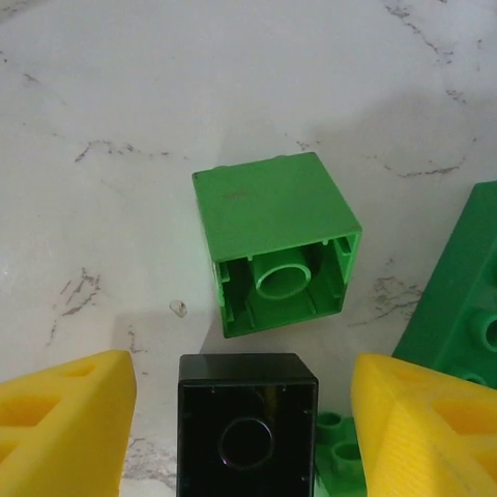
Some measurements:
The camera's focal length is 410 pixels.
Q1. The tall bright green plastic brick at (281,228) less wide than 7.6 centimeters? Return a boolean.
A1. true

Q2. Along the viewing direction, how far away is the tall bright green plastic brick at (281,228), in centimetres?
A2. 8.4

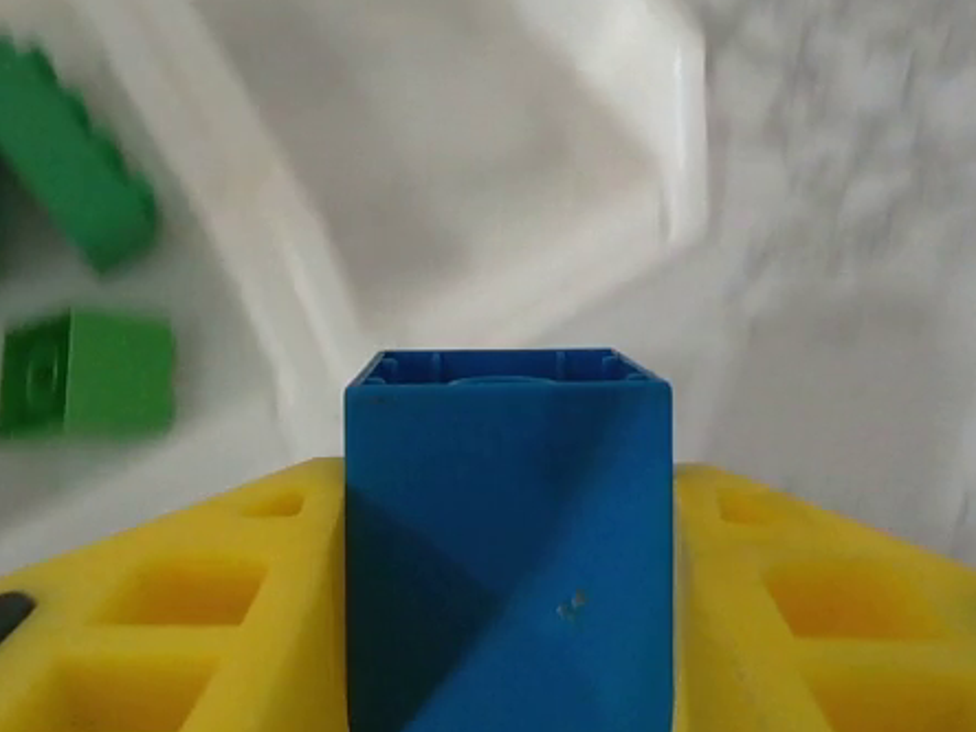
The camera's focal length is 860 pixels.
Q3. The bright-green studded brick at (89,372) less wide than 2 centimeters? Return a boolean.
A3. false

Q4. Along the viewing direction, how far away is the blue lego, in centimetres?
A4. 8.1

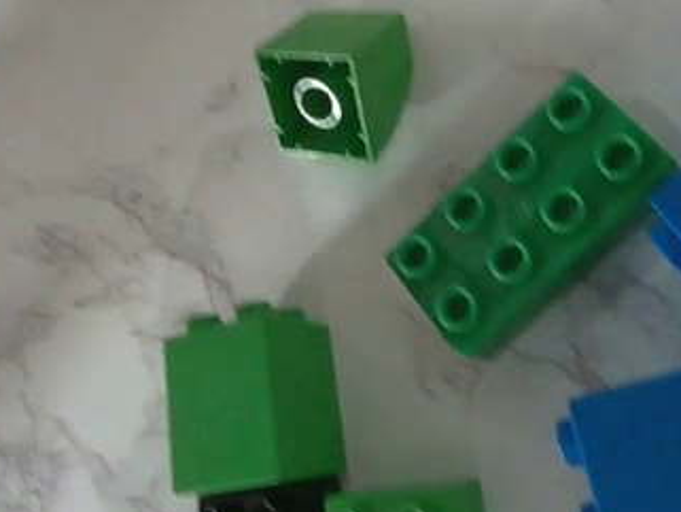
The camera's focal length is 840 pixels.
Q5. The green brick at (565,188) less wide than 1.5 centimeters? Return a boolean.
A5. false

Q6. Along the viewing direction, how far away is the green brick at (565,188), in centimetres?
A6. 17.8

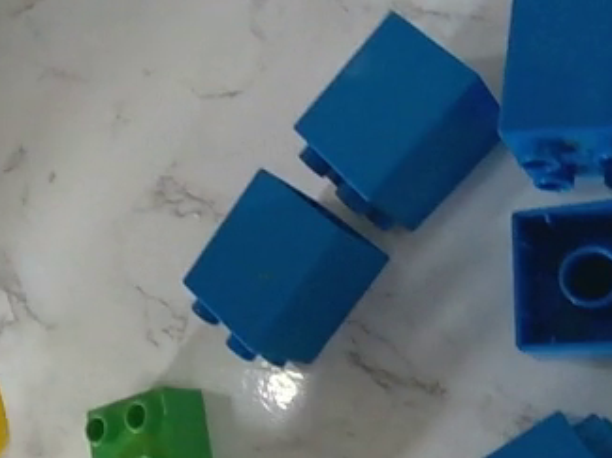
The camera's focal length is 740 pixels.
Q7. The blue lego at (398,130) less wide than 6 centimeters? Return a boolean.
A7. true

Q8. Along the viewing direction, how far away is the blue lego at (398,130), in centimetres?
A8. 17.7

